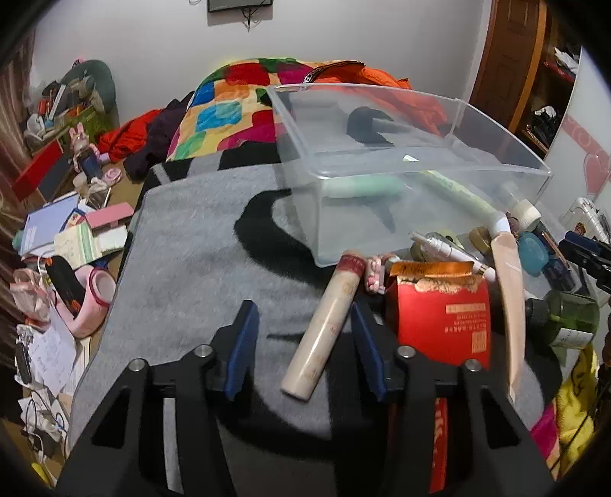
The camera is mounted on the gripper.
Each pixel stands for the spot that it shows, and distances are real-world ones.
distance from the point at (312, 111) to the point at (229, 90) is roughly 55.8 centimetres
The z-distance from the camera to the point at (133, 222) is 18.4 centimetres.
Looking through the camera, the point at (261, 429) is about 8.4 centimetres away.
Looking at the point at (340, 390) and the point at (267, 192), what sits nearer the lens is the point at (340, 390).
The distance separating the point at (133, 222) and the point at (308, 118) is roughly 20.4 centimetres.
